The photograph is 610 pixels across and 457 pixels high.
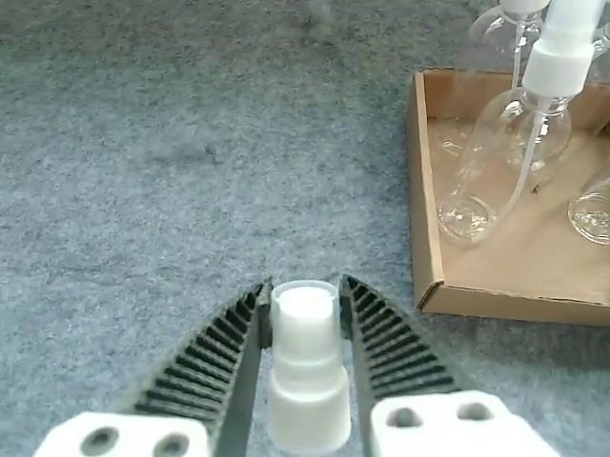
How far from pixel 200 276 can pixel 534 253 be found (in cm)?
19.8

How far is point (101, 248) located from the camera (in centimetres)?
26.0

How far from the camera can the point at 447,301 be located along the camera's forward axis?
0.726 ft

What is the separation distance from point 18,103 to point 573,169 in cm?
39.4

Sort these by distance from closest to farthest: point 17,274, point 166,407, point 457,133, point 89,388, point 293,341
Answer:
1. point 166,407
2. point 293,341
3. point 89,388
4. point 17,274
5. point 457,133

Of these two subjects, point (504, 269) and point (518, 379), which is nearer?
point (518, 379)

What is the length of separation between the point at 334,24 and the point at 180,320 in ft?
0.897

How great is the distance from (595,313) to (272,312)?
183 millimetres

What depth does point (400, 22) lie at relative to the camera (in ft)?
1.206

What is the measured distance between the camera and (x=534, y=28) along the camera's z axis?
21.9 centimetres

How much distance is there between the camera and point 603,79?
22.0 cm

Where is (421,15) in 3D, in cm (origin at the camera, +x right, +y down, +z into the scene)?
(10.0, -18.3, 37.2)

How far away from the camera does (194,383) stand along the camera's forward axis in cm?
9.1

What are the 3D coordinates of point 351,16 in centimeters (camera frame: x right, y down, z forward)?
(3.9, -18.2, 37.0)

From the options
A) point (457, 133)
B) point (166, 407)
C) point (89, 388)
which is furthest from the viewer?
point (457, 133)

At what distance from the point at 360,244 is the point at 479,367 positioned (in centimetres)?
9.3

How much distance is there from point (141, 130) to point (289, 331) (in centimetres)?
23.7

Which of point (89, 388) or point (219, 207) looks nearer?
point (89, 388)

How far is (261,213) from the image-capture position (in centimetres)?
27.2

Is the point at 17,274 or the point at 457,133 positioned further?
the point at 457,133

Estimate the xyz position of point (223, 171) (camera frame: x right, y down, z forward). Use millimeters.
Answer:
(-55, -38, 288)

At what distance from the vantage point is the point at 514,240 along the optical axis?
26.2 centimetres

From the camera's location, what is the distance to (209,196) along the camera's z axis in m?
0.278
